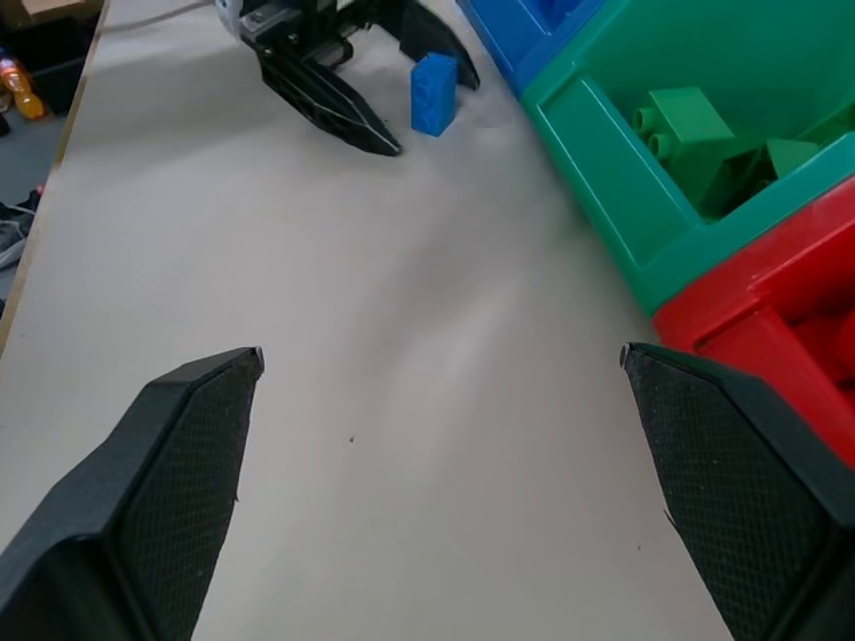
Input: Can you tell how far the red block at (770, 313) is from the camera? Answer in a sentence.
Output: The red block at (770, 313) lies at roughly 0.137 meters from the camera.
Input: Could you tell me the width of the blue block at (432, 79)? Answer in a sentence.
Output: The width across the blue block at (432, 79) works out to 0.022 meters.
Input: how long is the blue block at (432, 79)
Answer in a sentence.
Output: The estimate for the length of the blue block at (432, 79) is 0.036 meters.
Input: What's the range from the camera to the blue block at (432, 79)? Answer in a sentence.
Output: Along the camera's viewing axis, the blue block at (432, 79) is 0.245 meters out.
